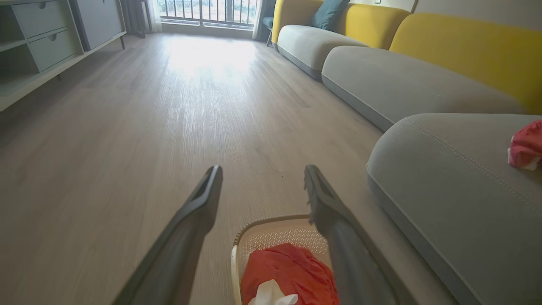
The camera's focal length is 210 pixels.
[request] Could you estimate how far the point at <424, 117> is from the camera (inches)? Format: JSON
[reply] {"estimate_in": 23.3}
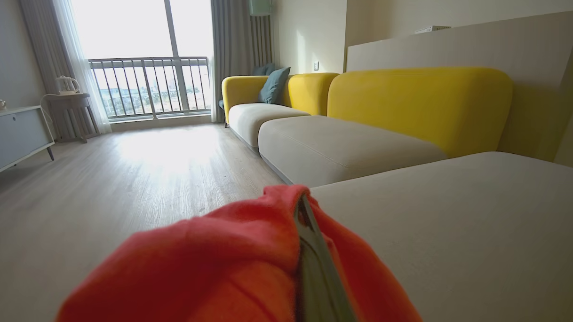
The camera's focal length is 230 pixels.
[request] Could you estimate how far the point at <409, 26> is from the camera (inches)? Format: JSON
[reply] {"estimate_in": 72.1}
